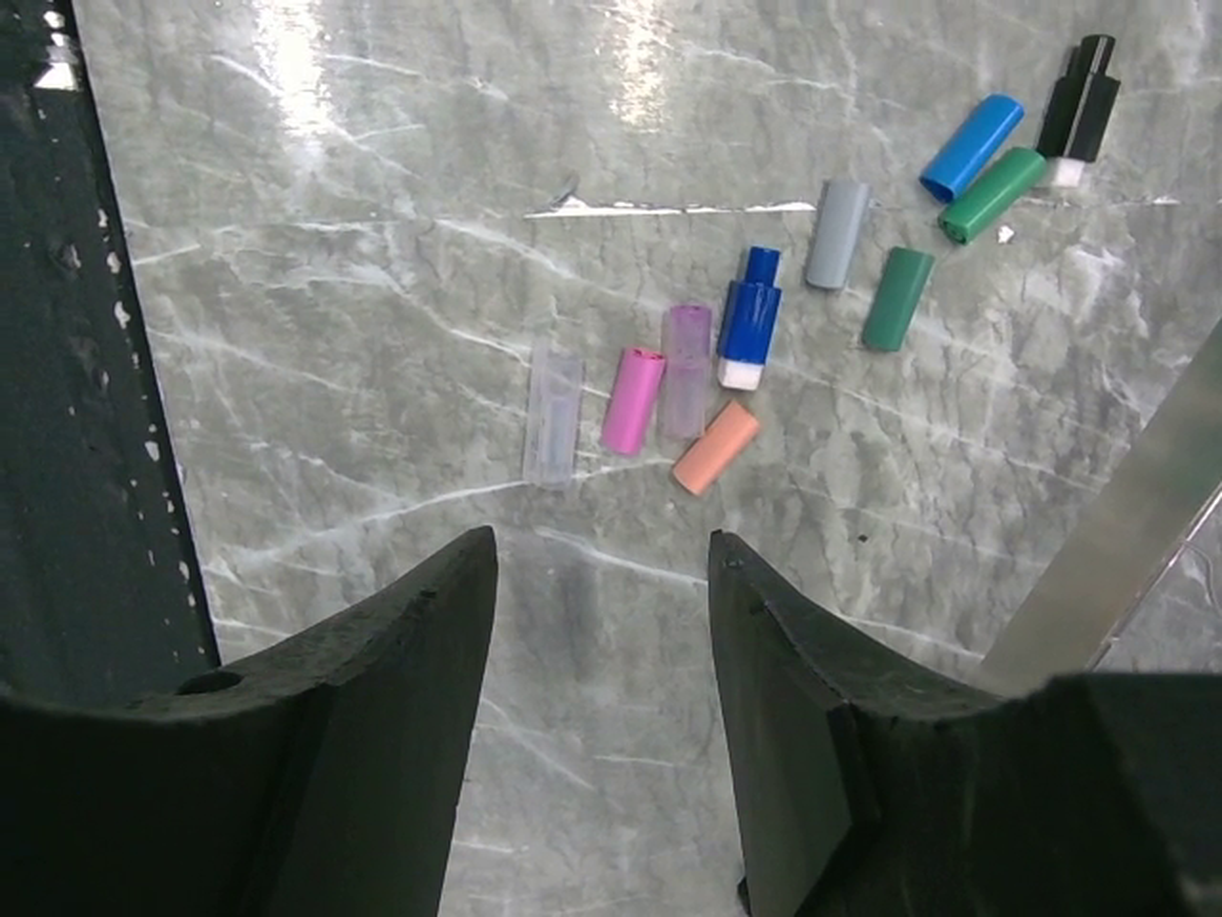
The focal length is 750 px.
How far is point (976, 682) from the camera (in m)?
0.23
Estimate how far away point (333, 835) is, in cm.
7.0
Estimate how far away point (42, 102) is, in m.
0.18
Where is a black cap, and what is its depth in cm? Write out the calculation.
Position in the image: (1083, 96)
Opposite edges: (1054, 88), (1112, 107)
Size in the image = √((1112 − 1054)² + (107 − 88)²) = 61 px
True size ≈ 1.7 cm
Distance = focal length × true size ÷ size in the image = 750 × 1.7 ÷ 61 = 20.9 cm
